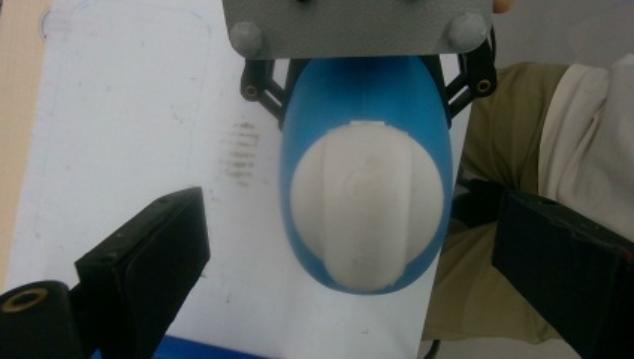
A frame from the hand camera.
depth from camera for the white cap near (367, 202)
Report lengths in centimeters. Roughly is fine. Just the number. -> 6
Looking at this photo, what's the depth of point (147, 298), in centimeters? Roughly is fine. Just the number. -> 8
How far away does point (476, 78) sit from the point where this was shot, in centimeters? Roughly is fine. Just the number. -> 11
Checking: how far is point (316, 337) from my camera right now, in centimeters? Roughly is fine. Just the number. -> 37
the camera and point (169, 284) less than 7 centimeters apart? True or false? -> False.
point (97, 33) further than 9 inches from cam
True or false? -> True.
